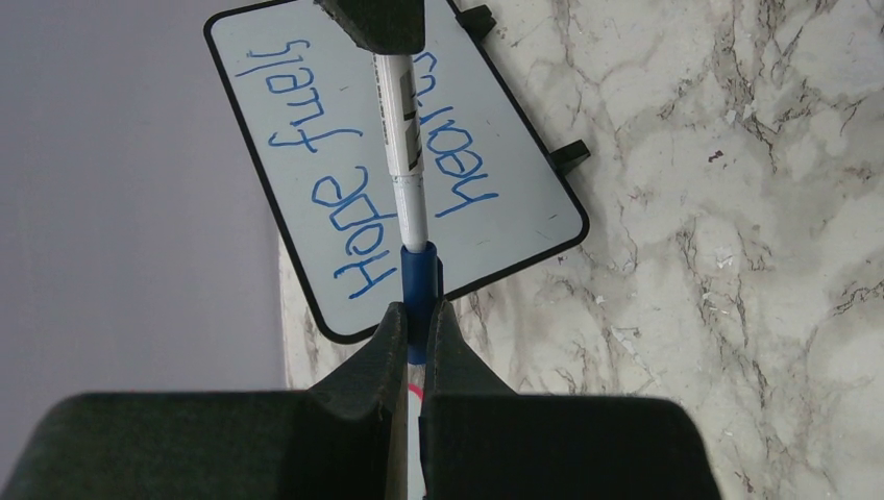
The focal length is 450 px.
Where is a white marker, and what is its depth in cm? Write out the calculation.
Pixel: (394, 68)
Opposite edges: (392, 55), (414, 252)
Size in pixels = √((414 − 392)² + (252 − 55)²) = 198 px
Actual size ≈ 5.3 cm
Distance from the camera = focal length × actual size / size in pixels = 450 × 5.3 / 198 = 12.0 cm
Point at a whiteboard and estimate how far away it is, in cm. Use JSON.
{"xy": [505, 210], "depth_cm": 33.5}
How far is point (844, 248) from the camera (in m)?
0.258
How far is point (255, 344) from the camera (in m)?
0.712
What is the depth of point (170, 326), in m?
0.623
